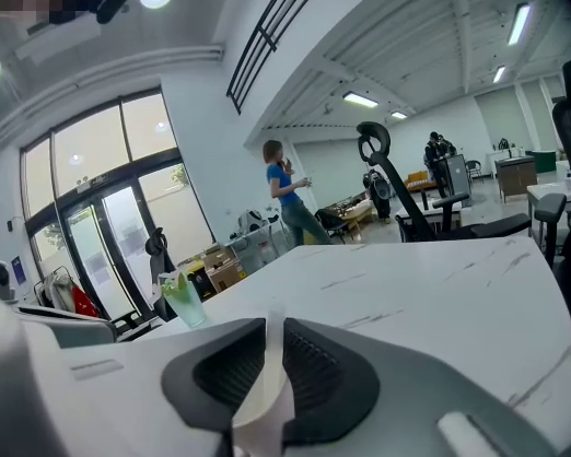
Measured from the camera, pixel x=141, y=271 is 7.1 feet away.
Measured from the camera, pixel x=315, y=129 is 12.9 feet away.
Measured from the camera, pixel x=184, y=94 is 7.9 feet away.
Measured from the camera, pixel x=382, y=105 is 10.8 feet away.
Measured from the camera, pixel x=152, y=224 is 7.6 feet away.
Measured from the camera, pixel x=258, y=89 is 6.5 feet away.
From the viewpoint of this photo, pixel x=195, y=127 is 8.4 feet away.
